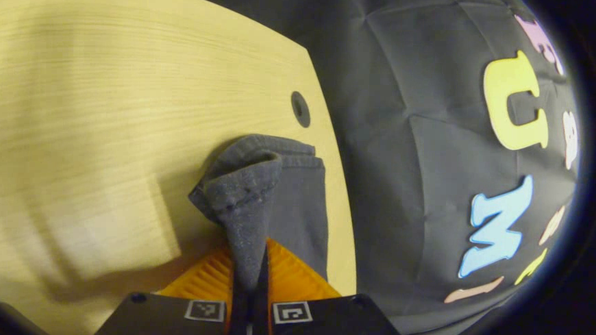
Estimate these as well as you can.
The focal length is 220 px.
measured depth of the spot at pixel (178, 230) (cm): 12
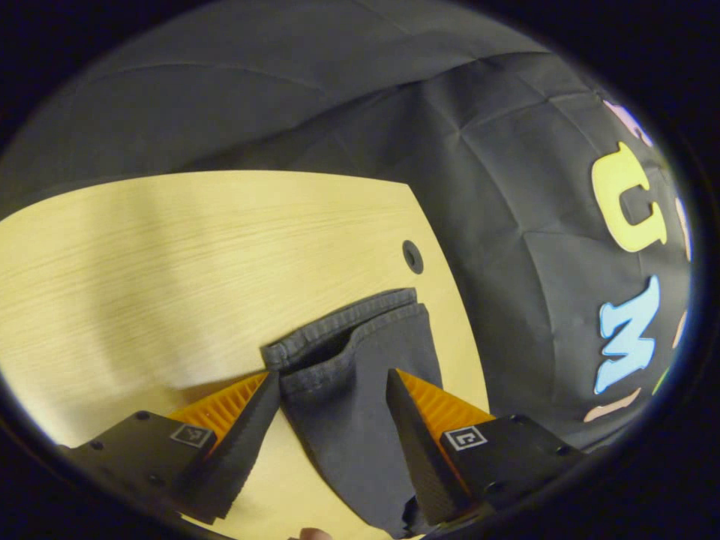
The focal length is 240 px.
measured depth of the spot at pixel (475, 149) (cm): 57
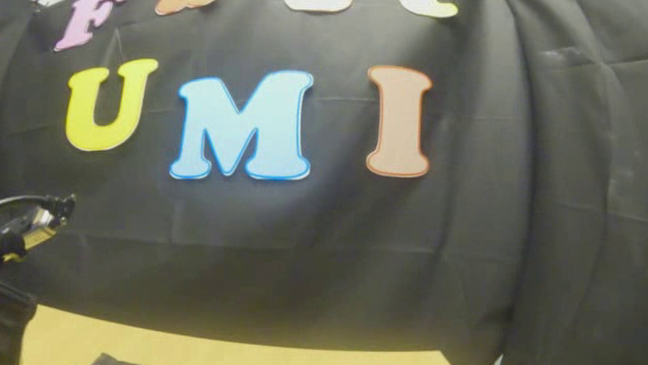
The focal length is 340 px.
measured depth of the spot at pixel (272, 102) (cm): 83
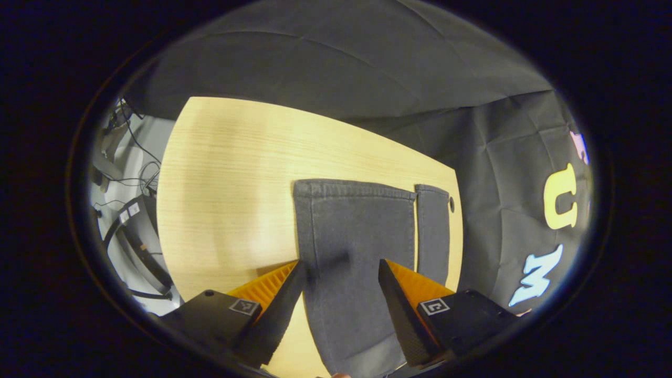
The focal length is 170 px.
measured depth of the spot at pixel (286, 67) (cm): 33
